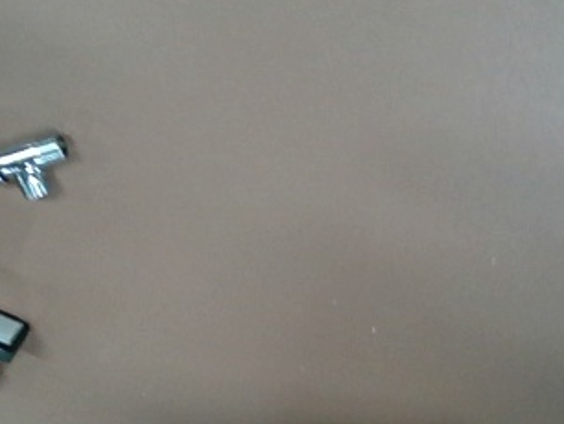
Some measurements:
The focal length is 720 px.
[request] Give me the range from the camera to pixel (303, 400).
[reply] About 21.0 inches
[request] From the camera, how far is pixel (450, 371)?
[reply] About 20.6 inches
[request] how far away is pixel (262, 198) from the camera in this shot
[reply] About 19.1 inches
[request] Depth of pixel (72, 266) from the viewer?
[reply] About 19.8 inches
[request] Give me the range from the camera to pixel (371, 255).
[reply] About 19.6 inches
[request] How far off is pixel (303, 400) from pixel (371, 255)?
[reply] About 4.9 inches
